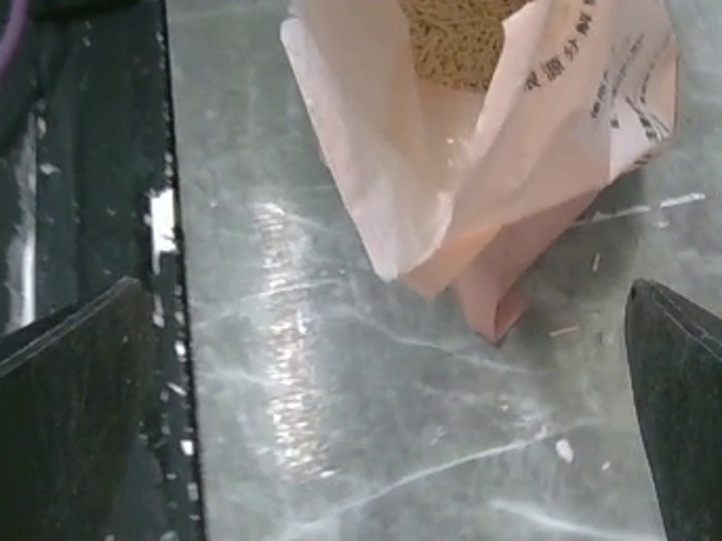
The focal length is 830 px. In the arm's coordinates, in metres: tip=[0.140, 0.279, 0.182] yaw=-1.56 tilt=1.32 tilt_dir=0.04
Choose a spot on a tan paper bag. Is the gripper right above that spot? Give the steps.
Tan paper bag: pixel (594, 74)
Where the gripper would land: (456, 451)
Gap right in the picture ≈ 0.046 m
Gap up in the picture ≈ 0.075 m
Picture right, in the arm's axes = (cos(yaw), sin(yaw)) = (cos(-1.56), sin(-1.56)) = (0.011, -1.000)
Picture up, in the arm's axes = (-sin(yaw), cos(yaw)) = (1.000, 0.011)
Move = gap right * picture right + gap up * picture up = 0.046 * (0.011, -1.000) + 0.075 * (1.000, 0.011) = (0.076, -0.045) m
Target = tip + move = (0.140, 0.279) + (0.076, -0.045) = (0.216, 0.234) m
Length of the move = sqrt(0.076^2 + (-0.045)^2) = 0.088 m
Lined up (within 0.02 m)? 0.088 >= 0.02, so no
